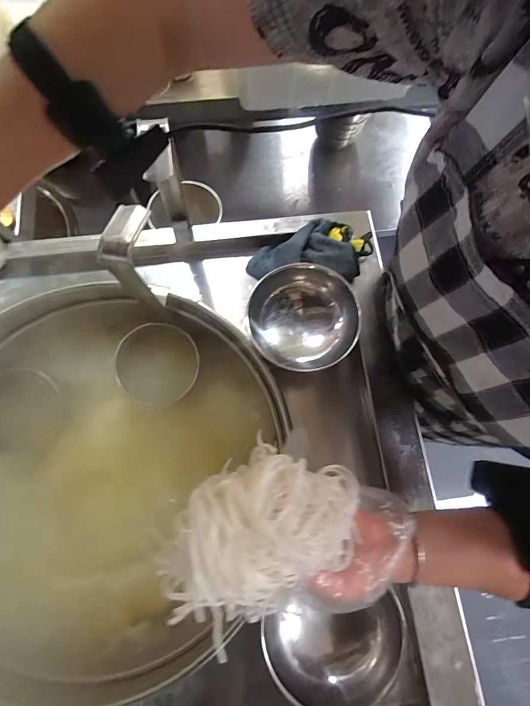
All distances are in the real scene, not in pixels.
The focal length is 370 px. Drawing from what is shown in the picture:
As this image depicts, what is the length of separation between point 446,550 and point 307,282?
0.366 metres

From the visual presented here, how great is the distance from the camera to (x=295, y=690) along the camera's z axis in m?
0.409

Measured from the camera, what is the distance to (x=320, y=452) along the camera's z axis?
55.3 cm

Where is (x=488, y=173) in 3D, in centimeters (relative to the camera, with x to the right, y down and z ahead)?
(12.4, -10.0, 20.4)

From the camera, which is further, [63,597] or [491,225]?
[63,597]

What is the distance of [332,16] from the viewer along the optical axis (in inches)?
7.65

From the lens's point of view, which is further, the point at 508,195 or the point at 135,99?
the point at 135,99

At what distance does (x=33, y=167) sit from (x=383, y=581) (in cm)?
40.9

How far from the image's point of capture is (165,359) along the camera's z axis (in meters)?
0.574

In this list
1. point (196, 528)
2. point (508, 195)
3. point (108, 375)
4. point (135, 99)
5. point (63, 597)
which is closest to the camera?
point (508, 195)

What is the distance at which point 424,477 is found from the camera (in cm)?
48.4

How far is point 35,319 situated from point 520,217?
58.4 centimetres

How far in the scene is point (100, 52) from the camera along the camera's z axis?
234 mm

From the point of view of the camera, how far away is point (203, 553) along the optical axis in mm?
220

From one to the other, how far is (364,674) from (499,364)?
1.253 feet

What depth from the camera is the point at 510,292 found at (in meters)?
0.215

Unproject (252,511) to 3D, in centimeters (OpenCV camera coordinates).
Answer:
(-0.8, 10.4, 24.2)

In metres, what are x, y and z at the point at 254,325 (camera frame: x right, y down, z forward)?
(-0.014, -0.037, 0.500)

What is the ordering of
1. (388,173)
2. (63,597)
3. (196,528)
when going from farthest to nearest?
(388,173) → (63,597) → (196,528)

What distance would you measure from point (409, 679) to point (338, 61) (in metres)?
0.625

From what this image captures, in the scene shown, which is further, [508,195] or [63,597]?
[63,597]

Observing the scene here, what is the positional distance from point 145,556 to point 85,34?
1.961 ft

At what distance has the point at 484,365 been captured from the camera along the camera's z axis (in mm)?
253
